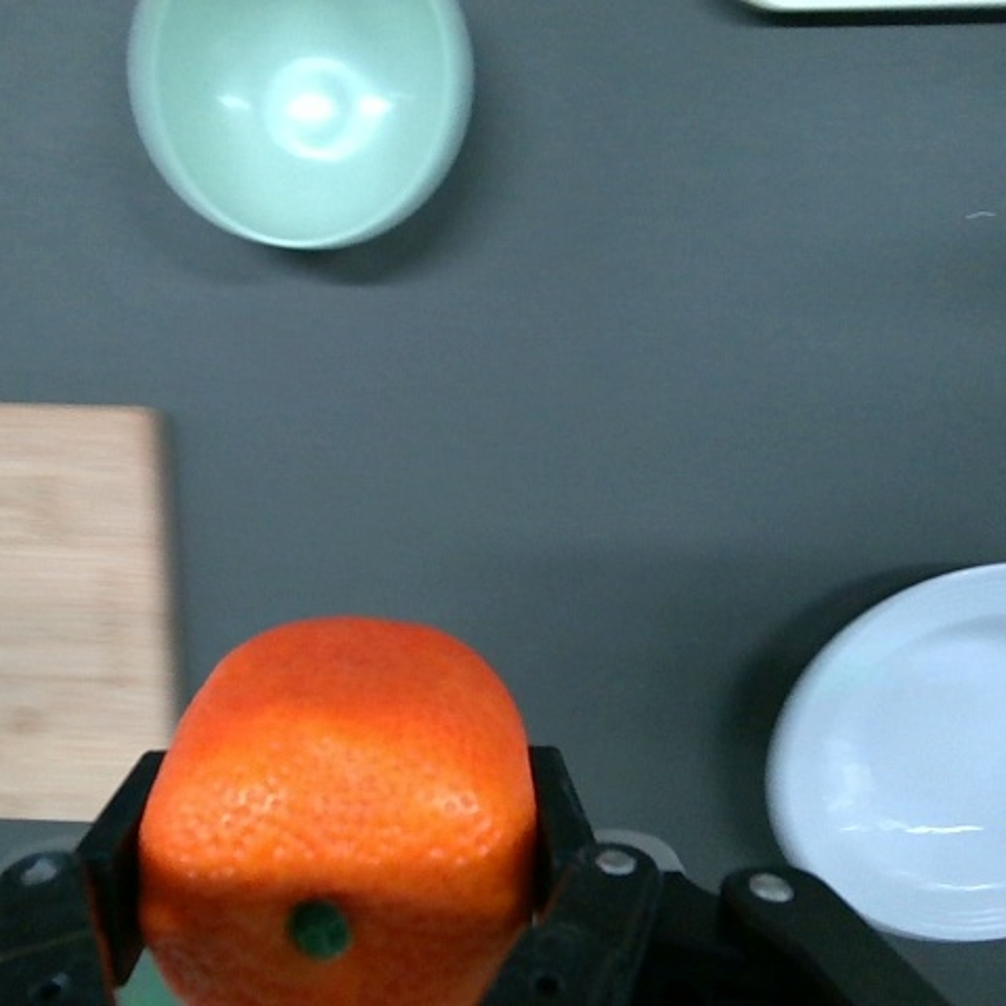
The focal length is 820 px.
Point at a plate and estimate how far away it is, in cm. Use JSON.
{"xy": [916, 766], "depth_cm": 44.4}
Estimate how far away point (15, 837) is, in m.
0.485
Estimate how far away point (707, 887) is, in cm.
48.0
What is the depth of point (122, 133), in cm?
39.5
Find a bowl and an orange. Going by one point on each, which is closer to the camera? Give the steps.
Bowl: at (302, 120), depth ≈ 38.1 cm
Orange: at (336, 839), depth ≈ 11.4 cm
Comparison: 11.4 < 38.1
Closer: orange
